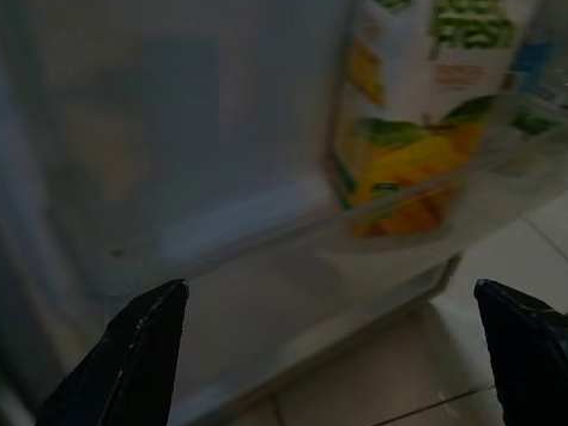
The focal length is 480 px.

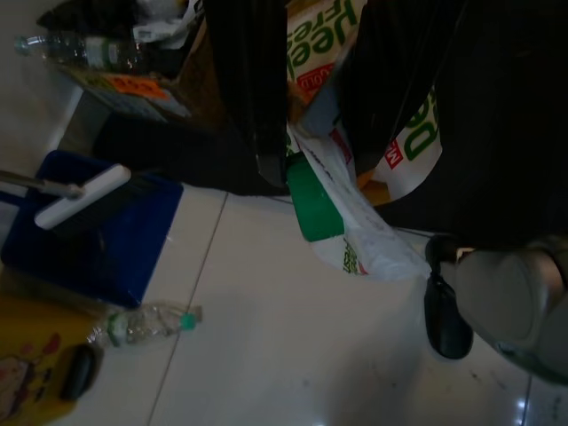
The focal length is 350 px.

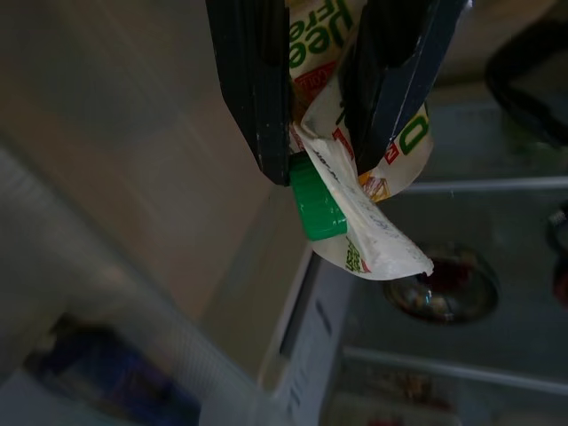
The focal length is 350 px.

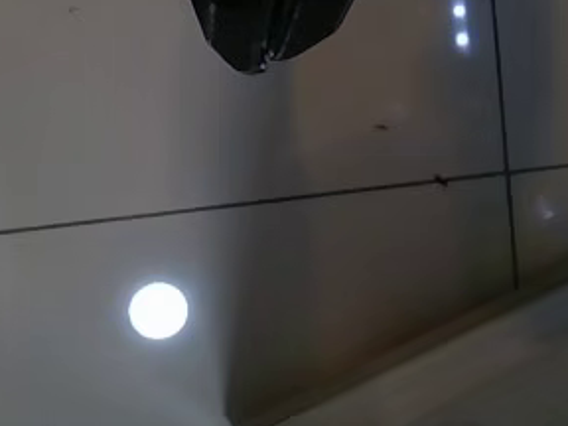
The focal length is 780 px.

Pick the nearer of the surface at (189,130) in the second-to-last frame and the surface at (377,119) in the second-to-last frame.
The surface at (377,119) in the second-to-last frame.
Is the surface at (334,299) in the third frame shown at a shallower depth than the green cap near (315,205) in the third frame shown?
Nope.
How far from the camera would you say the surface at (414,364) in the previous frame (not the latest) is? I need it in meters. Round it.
0.49 meters.
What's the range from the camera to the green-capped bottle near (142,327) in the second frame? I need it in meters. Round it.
0.64 meters.
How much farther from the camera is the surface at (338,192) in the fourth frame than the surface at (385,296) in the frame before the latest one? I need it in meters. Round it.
0.11 meters.
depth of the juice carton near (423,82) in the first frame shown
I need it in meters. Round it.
0.25 meters.
